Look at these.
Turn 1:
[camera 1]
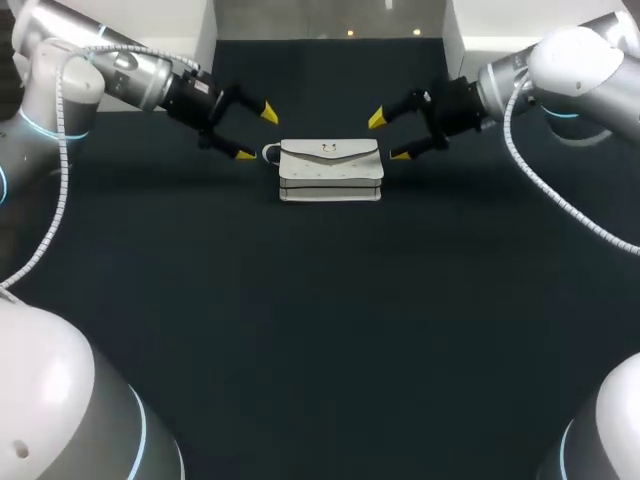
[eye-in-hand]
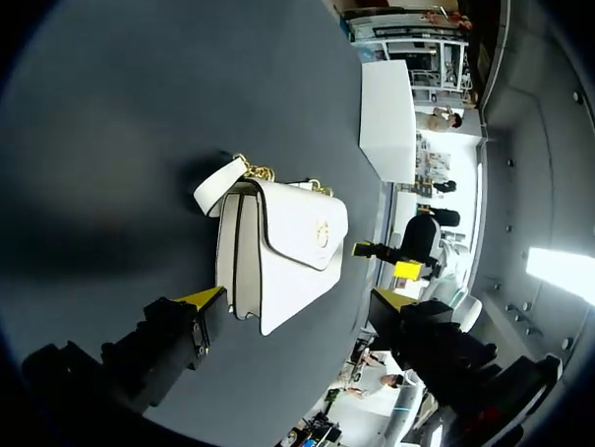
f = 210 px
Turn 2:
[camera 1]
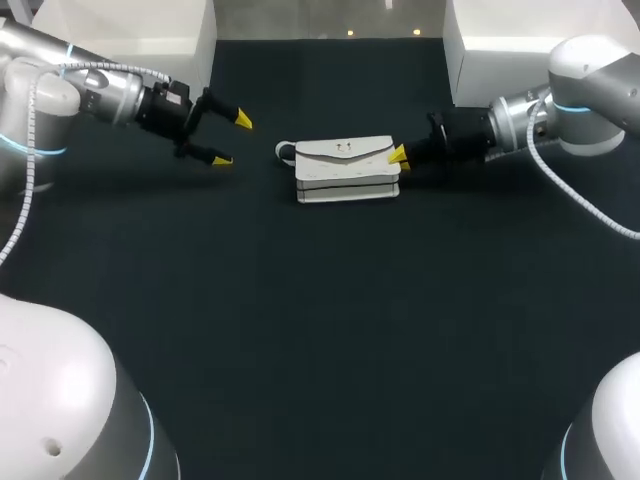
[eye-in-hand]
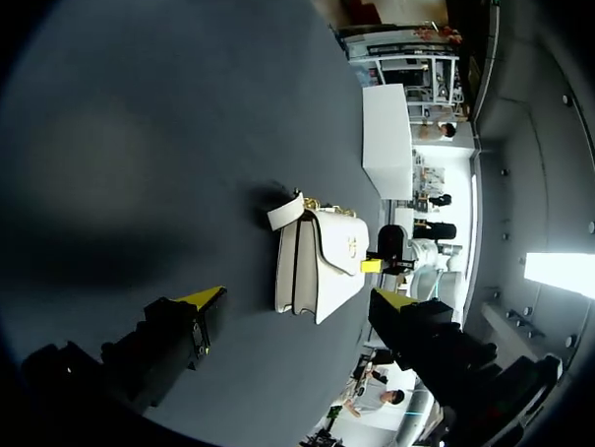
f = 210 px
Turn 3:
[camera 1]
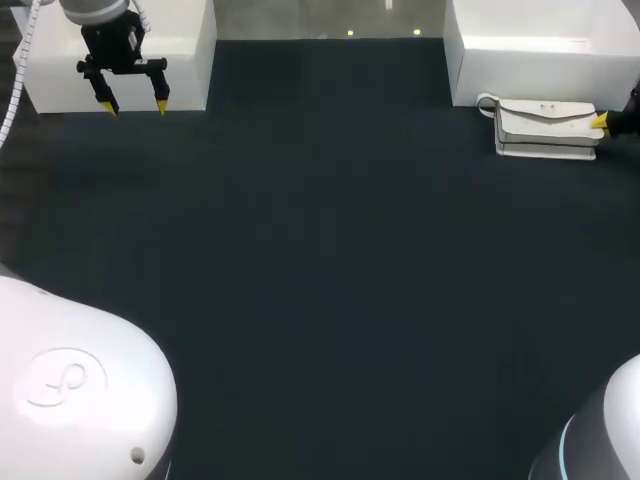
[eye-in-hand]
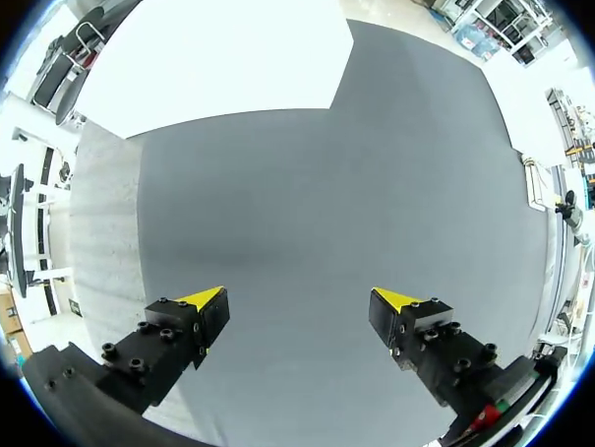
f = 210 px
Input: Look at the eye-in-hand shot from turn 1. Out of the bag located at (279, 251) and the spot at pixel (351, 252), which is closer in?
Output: bag located at (279, 251)
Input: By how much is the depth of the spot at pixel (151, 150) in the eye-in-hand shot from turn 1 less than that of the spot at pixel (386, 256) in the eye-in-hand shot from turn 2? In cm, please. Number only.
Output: 32.1
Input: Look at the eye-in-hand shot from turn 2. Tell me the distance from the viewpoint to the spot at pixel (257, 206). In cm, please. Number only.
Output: 22.1
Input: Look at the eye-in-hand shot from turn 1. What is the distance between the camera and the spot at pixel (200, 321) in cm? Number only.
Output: 7.5
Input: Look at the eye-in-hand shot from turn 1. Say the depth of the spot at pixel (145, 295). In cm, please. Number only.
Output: 12.9
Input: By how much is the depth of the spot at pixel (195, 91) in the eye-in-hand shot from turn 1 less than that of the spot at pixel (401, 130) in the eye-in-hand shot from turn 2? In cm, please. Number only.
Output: 37.9
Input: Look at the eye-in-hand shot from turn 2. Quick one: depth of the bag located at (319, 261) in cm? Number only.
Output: 22.2
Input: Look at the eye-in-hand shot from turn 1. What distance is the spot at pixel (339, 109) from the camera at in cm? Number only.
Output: 39.0
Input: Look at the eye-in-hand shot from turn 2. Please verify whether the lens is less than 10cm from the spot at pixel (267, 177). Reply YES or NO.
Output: NO
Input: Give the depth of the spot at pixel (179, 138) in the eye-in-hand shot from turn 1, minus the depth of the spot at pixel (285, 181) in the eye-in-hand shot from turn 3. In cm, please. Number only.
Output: -14.1
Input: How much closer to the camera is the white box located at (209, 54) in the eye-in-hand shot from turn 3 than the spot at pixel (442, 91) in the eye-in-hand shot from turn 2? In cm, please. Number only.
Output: 247.5
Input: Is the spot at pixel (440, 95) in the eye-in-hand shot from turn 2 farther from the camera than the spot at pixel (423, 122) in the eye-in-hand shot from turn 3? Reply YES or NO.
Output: YES
